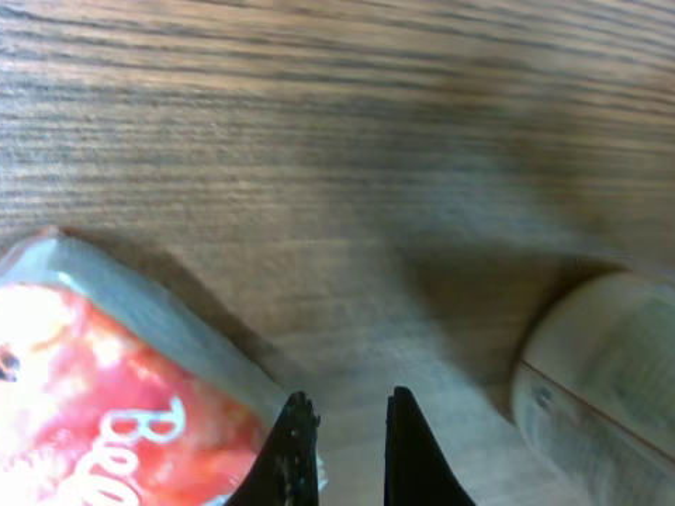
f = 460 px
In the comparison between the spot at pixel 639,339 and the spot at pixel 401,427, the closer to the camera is the spot at pixel 401,427.
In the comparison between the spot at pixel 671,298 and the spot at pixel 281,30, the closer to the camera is the spot at pixel 281,30.
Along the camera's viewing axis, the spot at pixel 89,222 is 90 mm out.
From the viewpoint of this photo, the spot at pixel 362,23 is 93 mm away.
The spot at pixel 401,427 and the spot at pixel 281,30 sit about 77 mm from each other.
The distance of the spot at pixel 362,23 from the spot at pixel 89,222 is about 67 mm.
